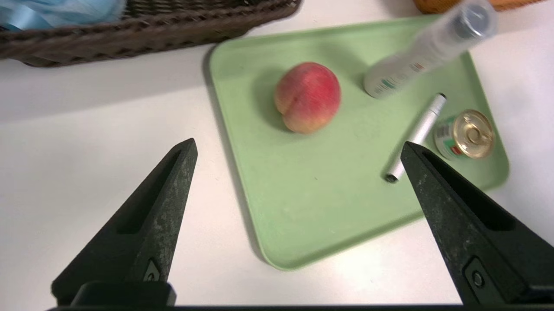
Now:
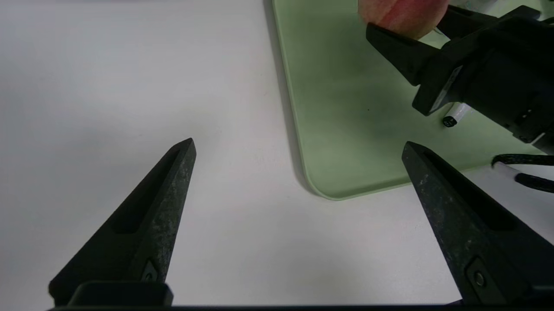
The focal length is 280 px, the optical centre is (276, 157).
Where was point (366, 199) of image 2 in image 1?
[318, 262]
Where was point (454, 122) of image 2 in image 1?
[396, 179]
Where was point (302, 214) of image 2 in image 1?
[257, 284]
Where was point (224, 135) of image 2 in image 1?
hidden
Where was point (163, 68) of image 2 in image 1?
[114, 162]
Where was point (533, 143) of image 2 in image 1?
hidden
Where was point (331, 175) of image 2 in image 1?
[283, 244]
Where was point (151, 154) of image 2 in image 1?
hidden
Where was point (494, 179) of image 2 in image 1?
hidden
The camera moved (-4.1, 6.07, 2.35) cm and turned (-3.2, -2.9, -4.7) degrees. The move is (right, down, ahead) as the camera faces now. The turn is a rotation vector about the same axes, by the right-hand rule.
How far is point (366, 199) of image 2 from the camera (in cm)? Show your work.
Match in image 1: (318, 262)
Lens distortion: small
Corrected for the turn = (318, 262) rotated by (3.2, 2.9, 4.7) degrees = (324, 249)
Parallax in y = 249 - 199 = 50 px
Pixels from centre = 249 - 157 = 92 px
Depth = (focal length * move down - pixels from centre * move ahead) / parallax = (280 * 6.07 - 92 * 2.35) / 50 = (1699.6 - 216.2) / 50 = 1483.4 / 50 = 29.7 cm
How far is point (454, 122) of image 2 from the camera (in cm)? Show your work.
Match in image 1: (396, 179)
Lens distortion: small
Corrected for the turn = (396, 179) rotated by (3.2, 2.9, 4.7) degrees = (411, 174)
Parallax in y = 174 - 122 = 52 px
Pixels from centre = 174 - 157 = 17 px
Depth = (focal length * move down - pixels from centre * move ahead) / parallax = (280 * 6.07 - 17 * 2.35) / 52 = (1699.6 - 39.95) / 52 = 1659.65 / 52 = 31.9 cm
